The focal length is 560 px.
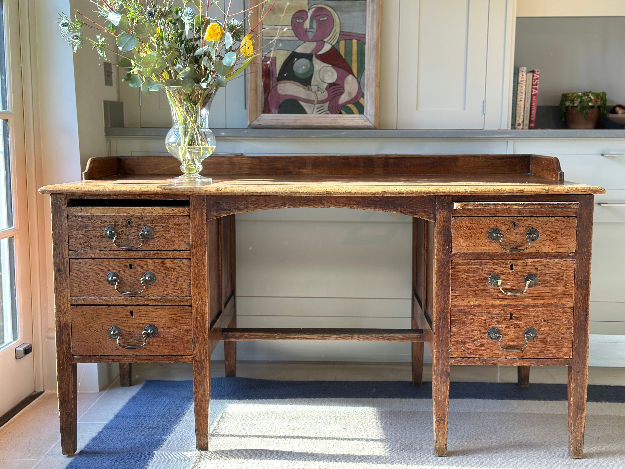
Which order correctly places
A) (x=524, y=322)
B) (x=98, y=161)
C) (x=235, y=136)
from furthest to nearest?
(x=235, y=136), (x=98, y=161), (x=524, y=322)

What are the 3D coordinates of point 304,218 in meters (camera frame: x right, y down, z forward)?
(-0.03, -0.07, 2.39)

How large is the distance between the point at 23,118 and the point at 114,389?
3.58 ft

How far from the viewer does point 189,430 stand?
1907 mm

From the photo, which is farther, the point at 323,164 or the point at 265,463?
the point at 323,164

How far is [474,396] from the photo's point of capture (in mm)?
2186

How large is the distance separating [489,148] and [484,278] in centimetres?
85

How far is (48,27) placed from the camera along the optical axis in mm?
2018

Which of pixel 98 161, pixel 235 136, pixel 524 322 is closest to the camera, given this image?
pixel 524 322

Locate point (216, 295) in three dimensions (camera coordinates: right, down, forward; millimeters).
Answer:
(-335, 214, 1967)

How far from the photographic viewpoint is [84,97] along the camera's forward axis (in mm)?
2127

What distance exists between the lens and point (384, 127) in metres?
2.36

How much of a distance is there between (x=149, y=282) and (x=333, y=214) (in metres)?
0.95

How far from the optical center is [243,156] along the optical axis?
2.17 metres

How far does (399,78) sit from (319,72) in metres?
0.33

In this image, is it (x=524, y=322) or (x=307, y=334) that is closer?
(x=524, y=322)

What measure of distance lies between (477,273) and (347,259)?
841 millimetres

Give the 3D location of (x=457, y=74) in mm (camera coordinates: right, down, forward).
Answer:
(597, -657, 2314)

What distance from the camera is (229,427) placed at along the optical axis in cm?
193

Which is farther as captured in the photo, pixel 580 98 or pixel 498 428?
pixel 580 98

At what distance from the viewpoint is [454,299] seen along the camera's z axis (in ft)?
5.45

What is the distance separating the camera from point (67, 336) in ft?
5.54

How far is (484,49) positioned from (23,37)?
1.76 metres
